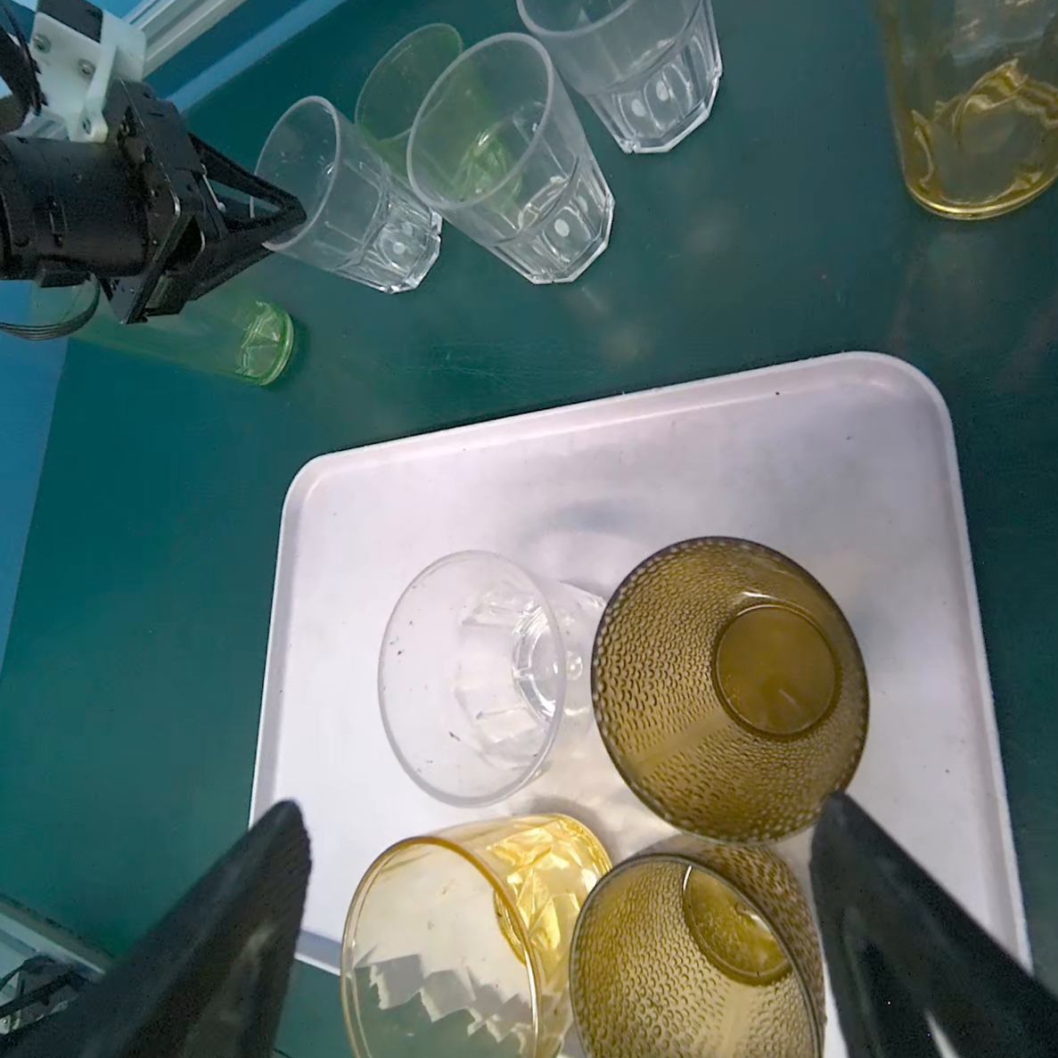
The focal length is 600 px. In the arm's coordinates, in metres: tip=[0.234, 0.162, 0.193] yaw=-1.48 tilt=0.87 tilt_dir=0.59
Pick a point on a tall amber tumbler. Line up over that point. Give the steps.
Tall amber tumbler: at (1002, 67)
Spot straight below the gripper: (739, 755)
Gap right in the picture: about 0.102 m
Gap up in the picture: about 0.196 m
Picture right, in the arm's axes = (cos(yaw), sin(yaw)) = (cos(-1.48), sin(-1.48)) = (0.091, -0.996)
Picture up, in the arm's axes = (-sin(yaw), cos(yaw)) = (0.996, 0.091)
Move = gap right * picture right + gap up * picture up = 0.102 * (0.091, -0.996) + 0.196 * (0.996, 0.091) = (0.204, -0.084) m
Goal = tip + move = (0.234, 0.162) + (0.204, -0.084) = (0.438, 0.078) m
Distance to move = sqrt(0.204^2 + (-0.084)^2) = 0.221 m
Lined up before the move (within 0.02 m)? 0.221 >= 0.02, so no
